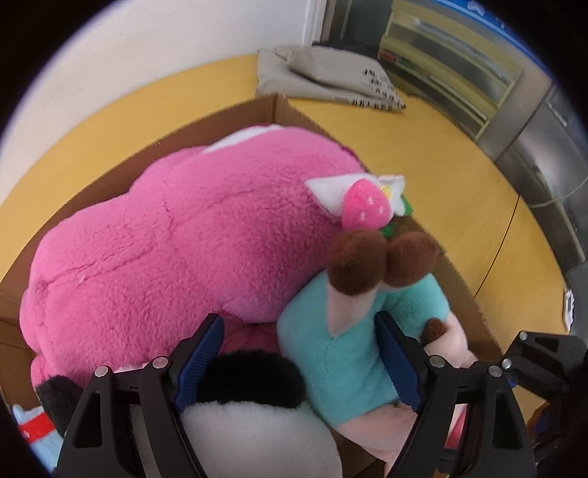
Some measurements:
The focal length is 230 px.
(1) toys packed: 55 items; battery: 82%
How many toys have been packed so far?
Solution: 55 items
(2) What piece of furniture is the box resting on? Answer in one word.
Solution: Table
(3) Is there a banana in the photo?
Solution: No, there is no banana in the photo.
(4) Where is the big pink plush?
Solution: The big pink plush is in the cardboard box.
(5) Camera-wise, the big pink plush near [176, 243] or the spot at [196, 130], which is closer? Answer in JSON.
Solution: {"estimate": "big pink plush near [176, 243]"}
